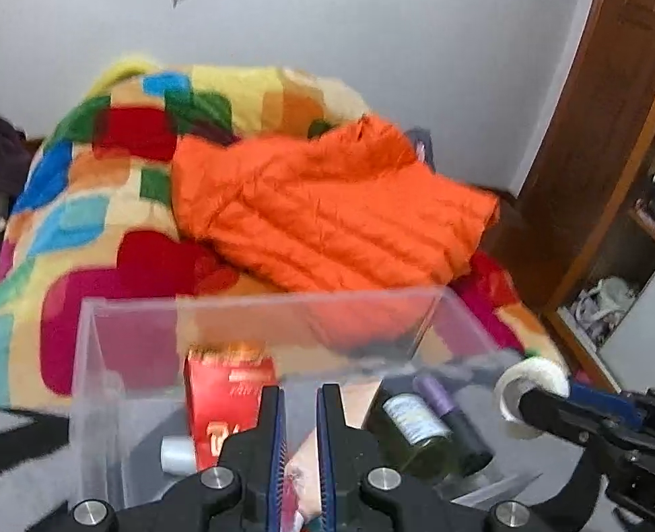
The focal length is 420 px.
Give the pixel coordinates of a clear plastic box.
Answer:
(264, 300)

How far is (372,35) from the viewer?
5.206 feet

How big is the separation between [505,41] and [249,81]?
5.410 ft

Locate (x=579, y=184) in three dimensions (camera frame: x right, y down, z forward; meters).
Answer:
(1.377, -0.461, 1.932)

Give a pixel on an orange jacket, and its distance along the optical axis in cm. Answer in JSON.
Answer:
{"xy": [331, 216], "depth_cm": 55.5}

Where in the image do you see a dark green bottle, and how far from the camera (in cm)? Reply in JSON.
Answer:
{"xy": [412, 431], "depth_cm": 21.7}

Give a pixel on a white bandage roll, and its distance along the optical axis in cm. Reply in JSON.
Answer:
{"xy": [549, 374], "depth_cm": 17.5}

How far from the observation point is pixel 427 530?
58mm

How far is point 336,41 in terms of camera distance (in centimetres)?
156.3

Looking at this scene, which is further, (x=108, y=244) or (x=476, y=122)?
(x=476, y=122)

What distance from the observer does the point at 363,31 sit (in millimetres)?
1566

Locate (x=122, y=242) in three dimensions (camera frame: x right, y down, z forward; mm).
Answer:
(-262, -34, 485)

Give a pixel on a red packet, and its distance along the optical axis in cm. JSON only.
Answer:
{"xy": [230, 398], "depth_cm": 22.6}

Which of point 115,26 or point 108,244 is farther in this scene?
point 115,26

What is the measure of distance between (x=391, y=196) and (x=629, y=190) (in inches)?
42.85

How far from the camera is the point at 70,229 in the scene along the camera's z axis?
0.504 metres

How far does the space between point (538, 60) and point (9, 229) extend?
2.442 meters

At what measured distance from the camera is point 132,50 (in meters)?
1.302

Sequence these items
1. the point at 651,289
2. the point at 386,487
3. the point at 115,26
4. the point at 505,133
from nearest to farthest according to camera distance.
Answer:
1. the point at 386,487
2. the point at 651,289
3. the point at 115,26
4. the point at 505,133

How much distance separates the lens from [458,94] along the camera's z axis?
191.1cm

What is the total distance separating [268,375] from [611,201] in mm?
1427

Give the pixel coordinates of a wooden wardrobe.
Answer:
[641,128]

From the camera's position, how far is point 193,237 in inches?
21.39
